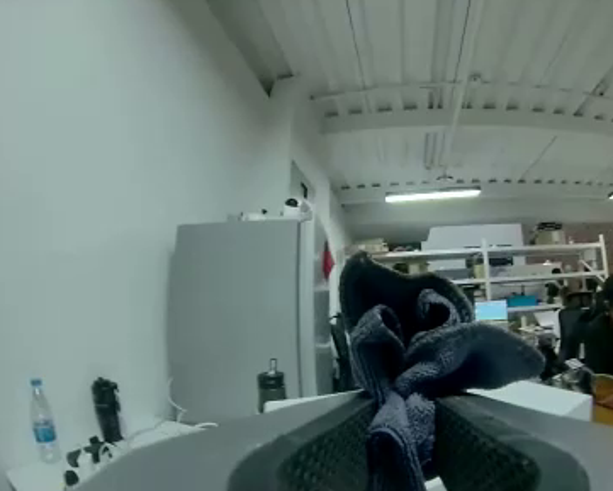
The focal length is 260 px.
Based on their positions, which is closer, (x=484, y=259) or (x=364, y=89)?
(x=364, y=89)

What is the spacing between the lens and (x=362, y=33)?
1.499m

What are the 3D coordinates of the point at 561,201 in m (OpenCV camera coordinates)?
(3.926, -0.848, 2.744)

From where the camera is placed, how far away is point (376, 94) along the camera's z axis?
80.01 inches

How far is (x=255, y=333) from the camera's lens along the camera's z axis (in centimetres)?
88.6

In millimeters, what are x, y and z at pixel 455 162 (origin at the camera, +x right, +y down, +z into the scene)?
(1811, -1120, 2815)

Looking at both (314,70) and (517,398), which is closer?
(517,398)

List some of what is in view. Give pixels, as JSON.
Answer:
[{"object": "bunched blue-grey cloth", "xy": [425, 338]}]

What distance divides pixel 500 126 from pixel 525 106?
0.356 meters

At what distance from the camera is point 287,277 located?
90.5cm

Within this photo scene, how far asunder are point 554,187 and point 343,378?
3.973 metres

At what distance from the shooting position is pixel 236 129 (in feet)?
5.244

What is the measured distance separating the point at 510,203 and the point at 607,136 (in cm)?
189.4

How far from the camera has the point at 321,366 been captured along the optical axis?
0.922m

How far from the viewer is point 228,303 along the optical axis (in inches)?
36.69

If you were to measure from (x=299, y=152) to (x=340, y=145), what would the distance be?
1104 mm

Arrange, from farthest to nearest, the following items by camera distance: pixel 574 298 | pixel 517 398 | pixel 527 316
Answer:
pixel 527 316
pixel 574 298
pixel 517 398

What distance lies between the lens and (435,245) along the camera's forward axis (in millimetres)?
3726
